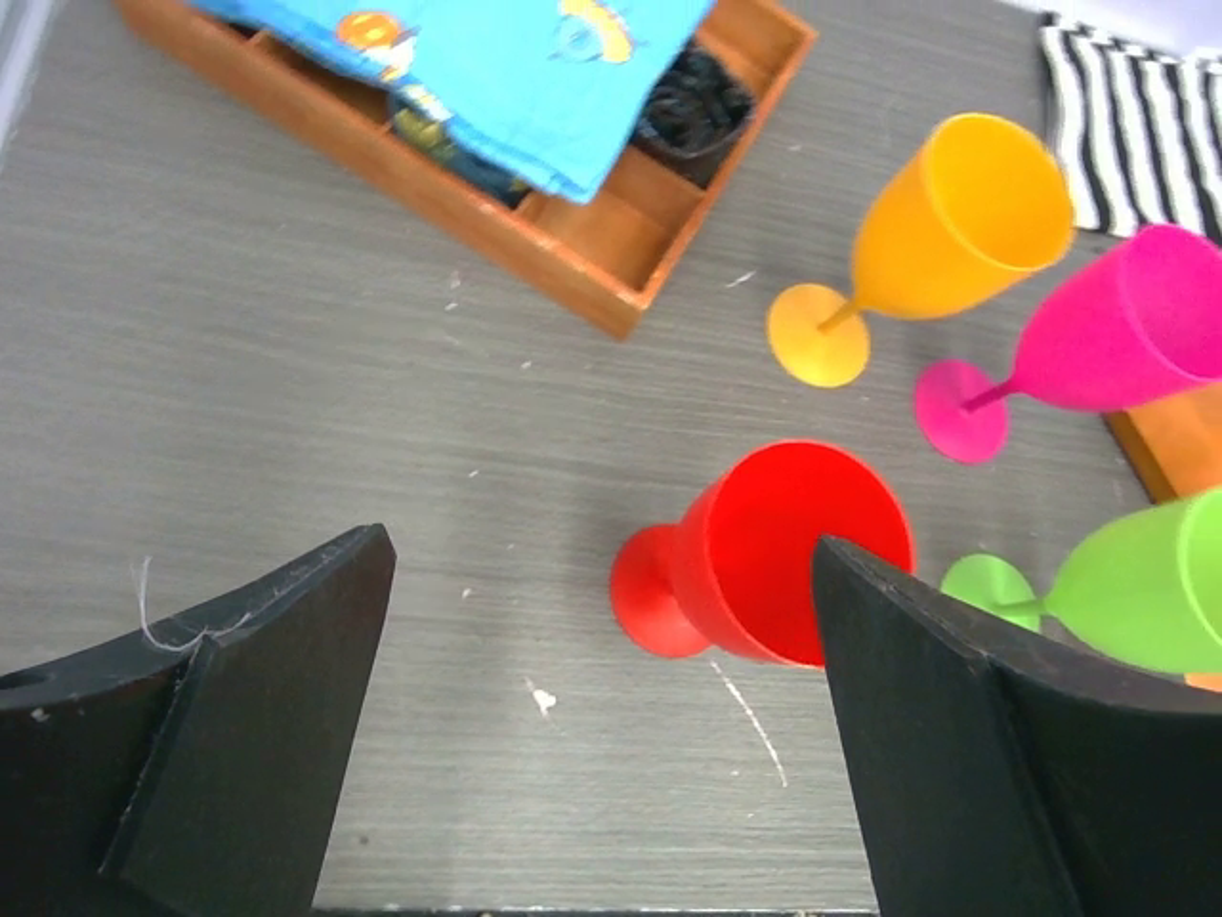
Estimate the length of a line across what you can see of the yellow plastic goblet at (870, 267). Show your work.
Physical span ≈ 18.2 cm
Opposite edges: (768, 327), (1053, 160)
Span in pixels = √((1053 − 768)² + (327 − 160)²) = 330 px
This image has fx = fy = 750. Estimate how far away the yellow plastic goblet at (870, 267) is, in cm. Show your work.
Depth = focal length × physical span / span in pixels = 750 × 18.2 / 330 = 41.4 cm
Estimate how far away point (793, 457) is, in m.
0.29
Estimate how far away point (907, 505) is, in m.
0.48
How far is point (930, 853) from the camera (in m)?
0.10
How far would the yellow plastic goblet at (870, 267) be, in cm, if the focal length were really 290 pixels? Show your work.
Depth = focal length × physical span / span in pixels = 290 × 18.2 / 330 = 16.0 cm
